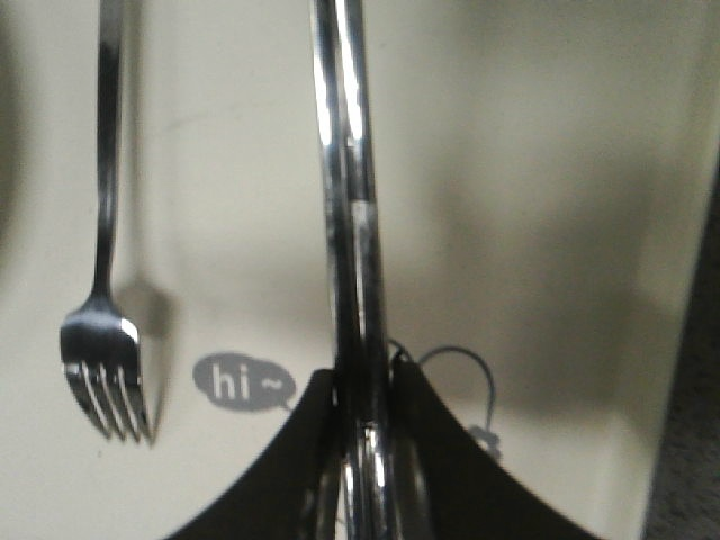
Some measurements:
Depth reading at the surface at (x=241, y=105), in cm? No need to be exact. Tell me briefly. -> 16 cm, roughly.
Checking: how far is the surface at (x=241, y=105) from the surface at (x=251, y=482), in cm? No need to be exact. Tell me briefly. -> 11 cm
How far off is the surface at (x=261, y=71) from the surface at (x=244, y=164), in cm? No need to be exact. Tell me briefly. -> It's about 3 cm.
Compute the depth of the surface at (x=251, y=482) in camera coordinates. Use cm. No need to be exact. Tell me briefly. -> Close to 7 cm.
